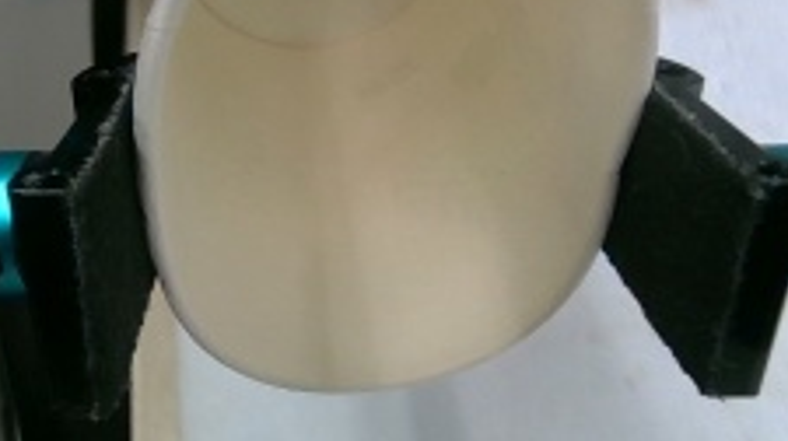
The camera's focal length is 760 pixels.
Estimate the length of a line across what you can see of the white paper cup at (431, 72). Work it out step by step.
Physical size ≈ 6.2 cm
Edges: (134, 104), (653, 49)
Size in the image = √((653 − 134)² + (104 − 49)²) = 522 px
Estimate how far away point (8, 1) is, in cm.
143.7
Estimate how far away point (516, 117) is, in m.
0.114
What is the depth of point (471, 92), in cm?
12.3
